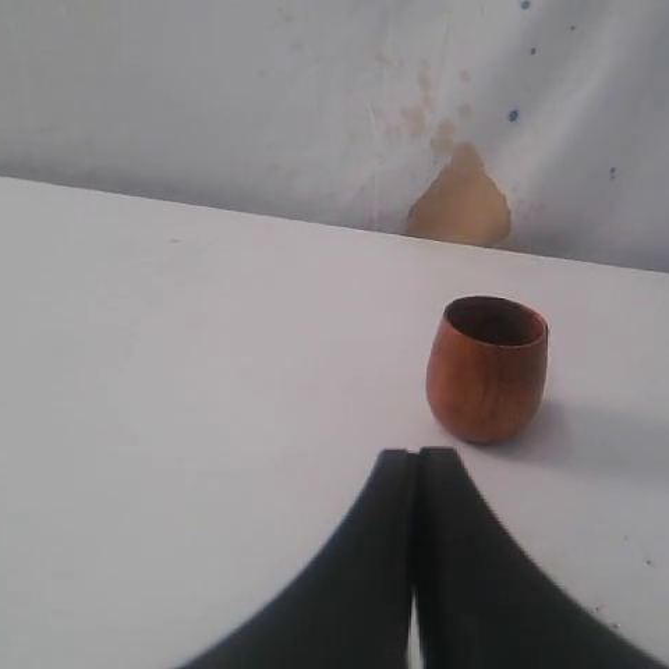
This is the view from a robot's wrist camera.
- Would the wooden cup at <487, 368> go between two walls 0.05 m apart?
= nope
- Depth to the wooden cup at <487, 368>, please. I need it in metres. A rough figure will do. Leave out the unit.
= 0.40
